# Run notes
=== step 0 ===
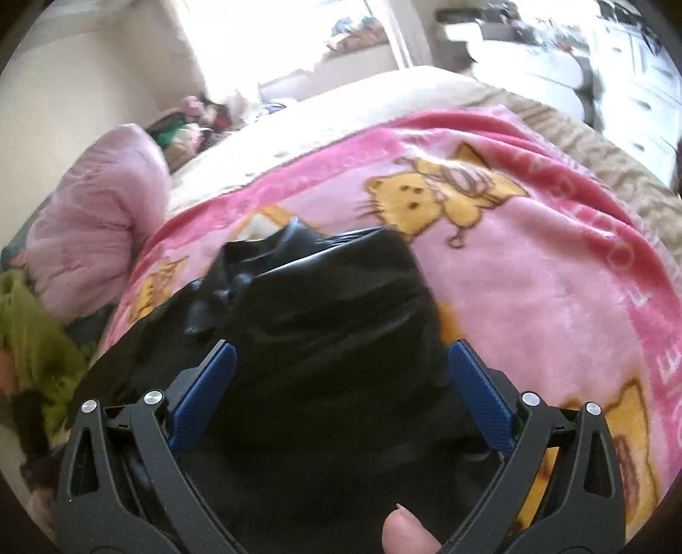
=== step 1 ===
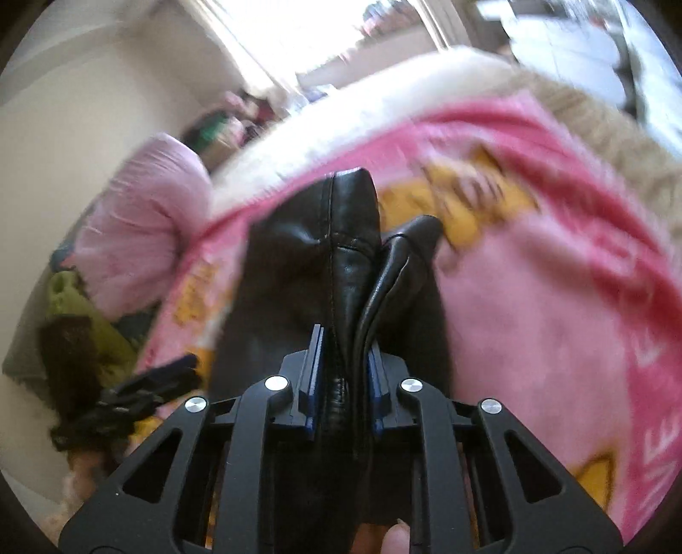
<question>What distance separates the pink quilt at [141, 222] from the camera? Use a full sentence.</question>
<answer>Seen from the camera, the pink quilt at [141, 222] lies at a depth of 25.0 inches.</answer>
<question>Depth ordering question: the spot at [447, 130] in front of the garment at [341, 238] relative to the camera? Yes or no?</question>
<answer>No</answer>
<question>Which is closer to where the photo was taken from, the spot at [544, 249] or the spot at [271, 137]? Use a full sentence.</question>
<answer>Depth-wise, of the spot at [544, 249] and the spot at [271, 137], the nearer is the spot at [544, 249].</answer>
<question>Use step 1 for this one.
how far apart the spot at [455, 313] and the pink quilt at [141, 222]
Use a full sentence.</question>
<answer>The distance of the spot at [455, 313] from the pink quilt at [141, 222] is about 33.7 inches.</answer>
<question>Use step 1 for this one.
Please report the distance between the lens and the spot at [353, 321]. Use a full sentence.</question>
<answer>The estimated depth of the spot at [353, 321] from the camera is 4.5 inches.</answer>
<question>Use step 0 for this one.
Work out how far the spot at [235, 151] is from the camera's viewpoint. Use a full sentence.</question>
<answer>Judging by eye, the spot at [235, 151] is 40.7 inches from the camera.</answer>
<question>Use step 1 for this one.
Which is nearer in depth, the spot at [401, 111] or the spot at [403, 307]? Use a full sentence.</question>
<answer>In the comparison between the spot at [401, 111] and the spot at [403, 307], the closer to the camera is the spot at [403, 307].</answer>
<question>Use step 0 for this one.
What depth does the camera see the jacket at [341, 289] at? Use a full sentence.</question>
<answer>Seen from the camera, the jacket at [341, 289] lies at a depth of 8.1 inches.</answer>
